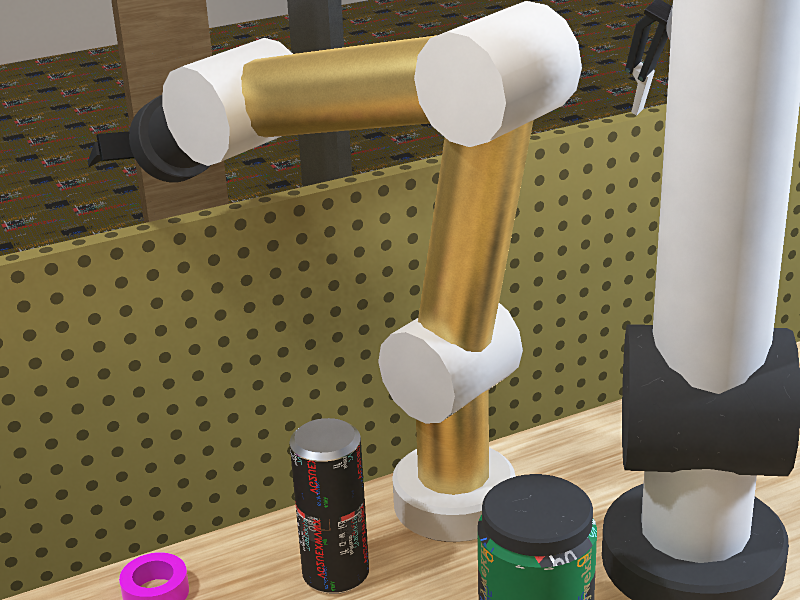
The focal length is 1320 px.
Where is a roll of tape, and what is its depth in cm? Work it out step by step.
Location: (155, 571)
Edges: (120, 575), (186, 575)
Size in pixels = 186 - 120 = 66 px
True size ≈ 5.2 cm
Distance = focal length * true size / size in pixels = 1320 * 5.2 / 66 = 104.0 cm
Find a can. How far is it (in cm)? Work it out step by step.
Location: (330, 505)
Edges: (296, 508), (364, 503)
Size in pixels = sqrt((364 - 296)^2 + (508 - 503)^2) = 68 px
True size ≈ 5.1 cm
Distance = focal length * true size / size in pixels = 1320 * 5.1 / 68 = 99.0 cm
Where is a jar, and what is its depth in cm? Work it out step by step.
Location: (536, 541)
Edges: (477, 537), (596, 537)
Size in pixels = 596 - 477 = 119 px
True size ≈ 8.2 cm
Distance = focal length * true size / size in pixels = 1320 * 8.2 / 119 = 91.0 cm
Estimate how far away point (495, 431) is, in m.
1.532
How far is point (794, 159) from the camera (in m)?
1.562
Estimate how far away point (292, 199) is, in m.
1.282
